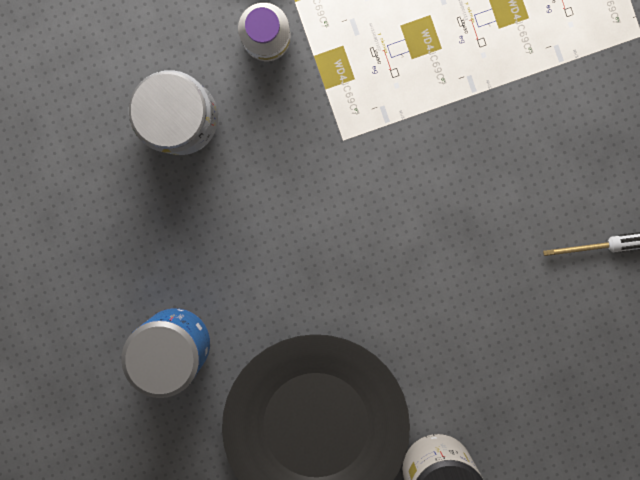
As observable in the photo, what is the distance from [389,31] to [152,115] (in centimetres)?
25.0

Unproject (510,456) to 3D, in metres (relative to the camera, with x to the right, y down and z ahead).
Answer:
(0.181, 0.206, 1.198)

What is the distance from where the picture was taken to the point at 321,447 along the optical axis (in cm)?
119.3

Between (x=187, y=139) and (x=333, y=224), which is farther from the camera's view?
(x=333, y=224)

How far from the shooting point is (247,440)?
118.6 cm

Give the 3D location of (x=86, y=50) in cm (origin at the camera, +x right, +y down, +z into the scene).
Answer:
(-21.9, -17.8, 118.2)

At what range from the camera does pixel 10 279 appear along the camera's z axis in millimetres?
1191

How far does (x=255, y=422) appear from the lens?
1189 mm

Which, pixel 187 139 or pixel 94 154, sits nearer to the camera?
pixel 187 139

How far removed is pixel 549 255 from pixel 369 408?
222 millimetres

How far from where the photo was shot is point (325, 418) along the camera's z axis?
3.911 feet

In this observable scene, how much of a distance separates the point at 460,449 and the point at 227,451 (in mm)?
217

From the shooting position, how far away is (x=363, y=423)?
3.912 ft

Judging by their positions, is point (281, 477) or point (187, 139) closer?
point (187, 139)

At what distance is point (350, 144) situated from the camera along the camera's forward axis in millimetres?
1185

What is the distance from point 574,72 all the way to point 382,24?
0.186m

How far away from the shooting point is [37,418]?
119.6 centimetres
